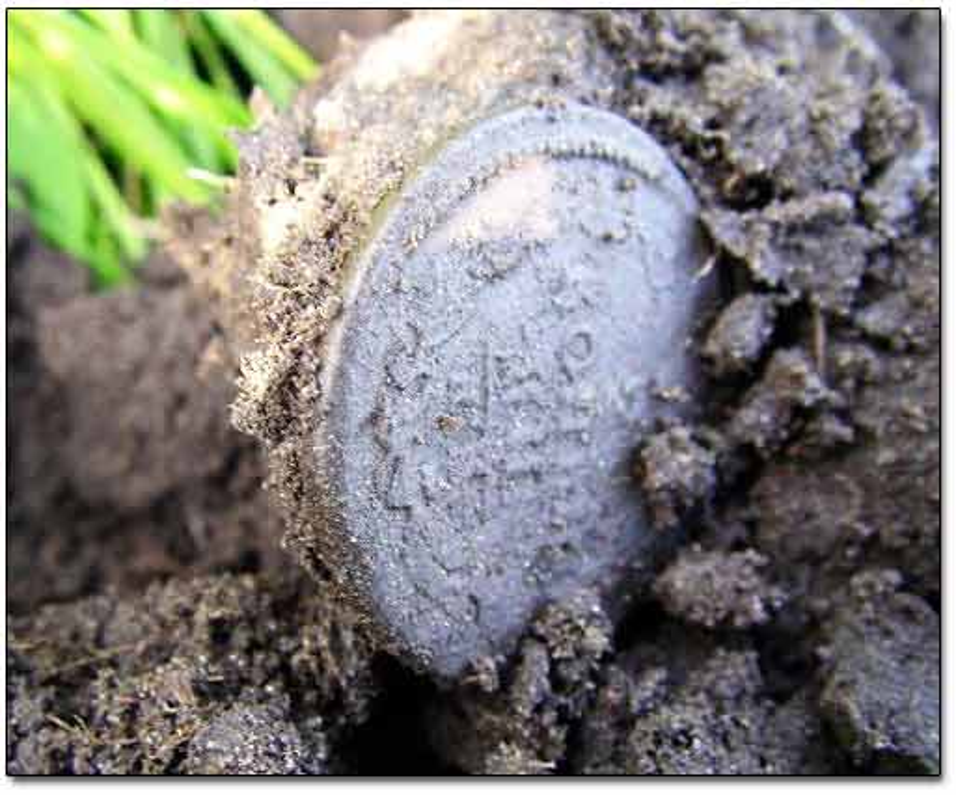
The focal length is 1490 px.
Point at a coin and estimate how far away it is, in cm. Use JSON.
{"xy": [505, 373], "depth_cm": 5.9}
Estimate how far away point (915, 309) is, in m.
0.07
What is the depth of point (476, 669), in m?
0.06
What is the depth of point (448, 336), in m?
0.06
